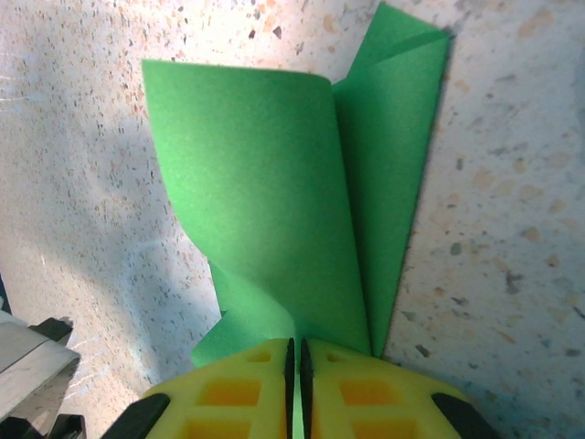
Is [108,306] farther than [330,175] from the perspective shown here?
Yes

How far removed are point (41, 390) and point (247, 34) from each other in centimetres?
11.2

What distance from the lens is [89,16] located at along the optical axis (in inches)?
5.55

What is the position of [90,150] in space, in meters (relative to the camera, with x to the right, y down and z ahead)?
(-0.099, -0.035, 0.172)

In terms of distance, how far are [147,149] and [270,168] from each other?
89mm

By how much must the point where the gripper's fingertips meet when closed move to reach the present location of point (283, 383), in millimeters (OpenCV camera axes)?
(-3, -4, -25)

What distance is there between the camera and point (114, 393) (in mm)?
241

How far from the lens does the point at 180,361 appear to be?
15.4cm

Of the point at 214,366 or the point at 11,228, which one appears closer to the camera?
the point at 214,366

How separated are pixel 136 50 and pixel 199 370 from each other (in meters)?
0.107

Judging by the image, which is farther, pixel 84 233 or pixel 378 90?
pixel 84 233

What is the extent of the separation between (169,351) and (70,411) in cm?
32.4

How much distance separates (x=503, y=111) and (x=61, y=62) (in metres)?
0.198

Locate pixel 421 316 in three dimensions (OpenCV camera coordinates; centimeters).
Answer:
(2.5, 1.8, 7.0)

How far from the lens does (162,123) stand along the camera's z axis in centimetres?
6.0

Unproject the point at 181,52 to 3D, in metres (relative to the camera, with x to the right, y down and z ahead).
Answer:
(-0.033, -0.050, 0.104)

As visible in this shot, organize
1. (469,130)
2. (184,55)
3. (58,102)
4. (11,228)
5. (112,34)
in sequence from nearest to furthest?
1. (469,130)
2. (184,55)
3. (112,34)
4. (58,102)
5. (11,228)

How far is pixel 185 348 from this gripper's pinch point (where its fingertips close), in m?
0.074

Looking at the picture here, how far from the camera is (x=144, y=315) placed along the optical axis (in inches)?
6.71

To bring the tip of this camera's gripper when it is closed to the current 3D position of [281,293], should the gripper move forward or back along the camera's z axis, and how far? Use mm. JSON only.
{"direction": "back", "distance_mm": 19}

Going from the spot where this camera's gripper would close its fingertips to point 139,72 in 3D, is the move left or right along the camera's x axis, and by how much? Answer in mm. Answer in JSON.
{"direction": "left", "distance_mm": 55}

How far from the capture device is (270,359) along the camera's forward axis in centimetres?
7.7

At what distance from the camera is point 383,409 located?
0.059 meters

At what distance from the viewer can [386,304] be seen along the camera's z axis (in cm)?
7.3

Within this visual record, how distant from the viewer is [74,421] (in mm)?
155

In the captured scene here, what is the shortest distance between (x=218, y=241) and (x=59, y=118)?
0.180m

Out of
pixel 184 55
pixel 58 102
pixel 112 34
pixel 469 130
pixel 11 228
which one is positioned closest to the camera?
pixel 469 130
